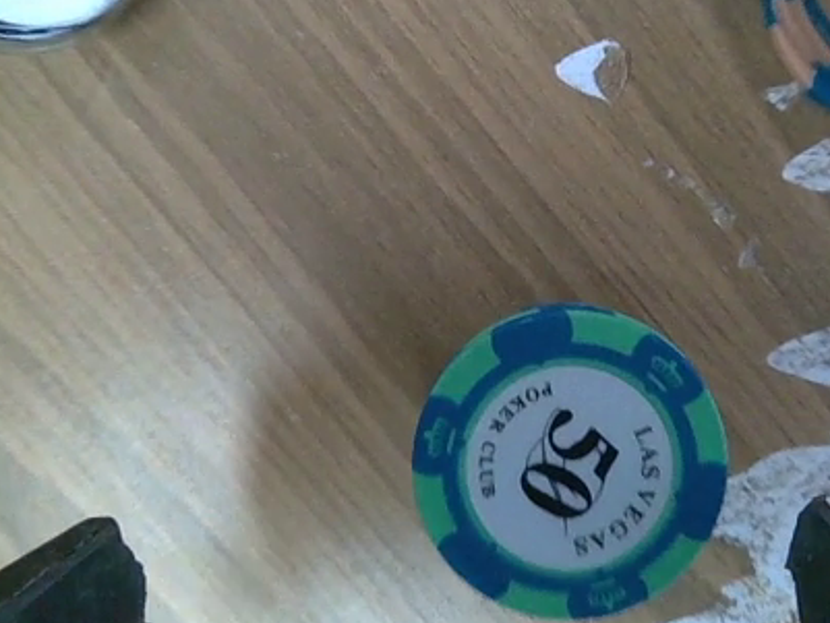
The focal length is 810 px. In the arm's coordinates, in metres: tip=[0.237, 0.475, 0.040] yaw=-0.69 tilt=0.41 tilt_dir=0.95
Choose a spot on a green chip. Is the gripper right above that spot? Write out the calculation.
Green chip: pixel (570, 460)
Where the gripper would land: (470, 538)
Offset right in the picture ≈ 0.012 m
Offset up in the picture ≈ 0.010 m
Picture right, in the arm's axes = (cos(yaw), sin(yaw)) = (cos(-0.69), sin(-0.69)) = (0.771, -0.637)
Picture up, in the arm's axes = (-sin(yaw), cos(yaw)) = (0.637, 0.771)
Move = offset right × picture right + offset up × picture up = 0.012 × (0.771, -0.637) + 0.010 × (0.637, 0.771) = (0.016, 0.000) m
New position = tip + move = (0.237, 0.475) + (0.016, 0.000) = (0.253, 0.475) m
Distance to move = √(0.016² + 0.000²) = 0.016 m
Lined up (within 0.02 m)? 0.016 < 0.02, so yes
